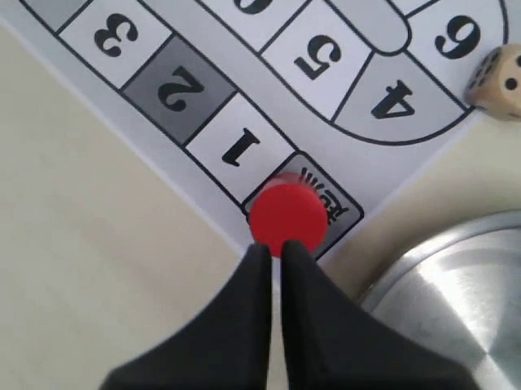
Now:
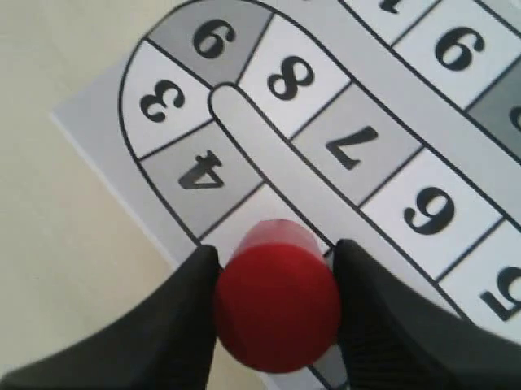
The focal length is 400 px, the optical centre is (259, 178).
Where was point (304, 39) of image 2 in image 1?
out of view
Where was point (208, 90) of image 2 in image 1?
out of view
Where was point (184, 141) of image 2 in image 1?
out of view
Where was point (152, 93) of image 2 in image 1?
out of view
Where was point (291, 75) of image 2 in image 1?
out of view
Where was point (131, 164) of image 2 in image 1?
out of view
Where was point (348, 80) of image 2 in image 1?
out of view
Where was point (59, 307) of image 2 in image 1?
out of view
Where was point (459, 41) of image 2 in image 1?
out of view
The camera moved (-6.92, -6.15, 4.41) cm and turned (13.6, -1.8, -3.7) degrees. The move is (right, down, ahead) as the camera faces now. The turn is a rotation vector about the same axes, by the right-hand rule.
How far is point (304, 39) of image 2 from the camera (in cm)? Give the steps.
In image 1: out of view, so can't triangulate
Depth by eye ≈ 20.5 cm
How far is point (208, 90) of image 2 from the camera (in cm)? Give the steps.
In image 1: out of view, so can't triangulate
Depth by eye ≈ 20.6 cm
